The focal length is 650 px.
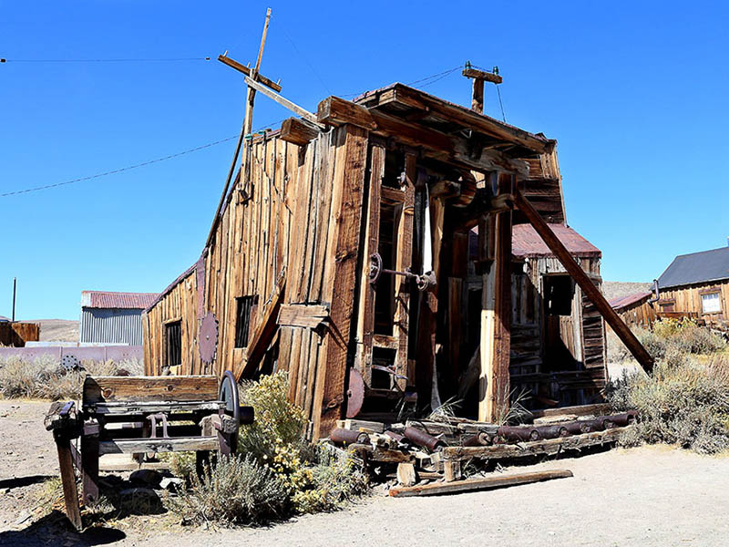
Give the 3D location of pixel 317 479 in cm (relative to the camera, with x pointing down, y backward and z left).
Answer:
(205, -649, 47)

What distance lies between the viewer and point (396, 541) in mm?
5113

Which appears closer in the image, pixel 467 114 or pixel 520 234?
pixel 467 114

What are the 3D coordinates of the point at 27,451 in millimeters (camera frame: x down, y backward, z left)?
(2391, -8719, 4520)

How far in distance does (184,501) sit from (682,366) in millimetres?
8718

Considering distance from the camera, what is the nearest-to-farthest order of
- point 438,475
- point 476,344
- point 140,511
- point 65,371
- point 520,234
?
point 140,511 → point 438,475 → point 476,344 → point 520,234 → point 65,371

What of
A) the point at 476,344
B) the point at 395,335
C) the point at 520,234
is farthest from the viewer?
the point at 520,234

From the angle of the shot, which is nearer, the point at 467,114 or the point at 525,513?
the point at 525,513

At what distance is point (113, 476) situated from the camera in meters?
7.04

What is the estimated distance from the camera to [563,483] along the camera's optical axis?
7.29m

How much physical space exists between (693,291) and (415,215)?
32363 mm

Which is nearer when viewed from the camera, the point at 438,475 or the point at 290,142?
the point at 438,475

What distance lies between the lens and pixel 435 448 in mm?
7219

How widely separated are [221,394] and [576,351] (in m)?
8.90

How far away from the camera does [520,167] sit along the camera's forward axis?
994 cm

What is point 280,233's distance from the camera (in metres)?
10.0

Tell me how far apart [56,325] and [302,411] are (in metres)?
76.3

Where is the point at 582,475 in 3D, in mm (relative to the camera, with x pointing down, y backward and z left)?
(2406, -7742, -2601)

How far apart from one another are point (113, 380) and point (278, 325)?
320cm

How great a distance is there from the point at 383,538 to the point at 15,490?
393 cm

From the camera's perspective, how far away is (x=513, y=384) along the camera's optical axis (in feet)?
39.1

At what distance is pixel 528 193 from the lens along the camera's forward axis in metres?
15.1

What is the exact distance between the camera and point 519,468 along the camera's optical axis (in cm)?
802
